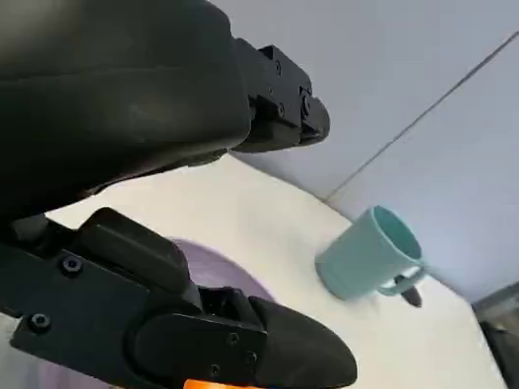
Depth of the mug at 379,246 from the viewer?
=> Around 40.8 cm
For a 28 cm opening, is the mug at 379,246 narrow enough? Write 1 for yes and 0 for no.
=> 1
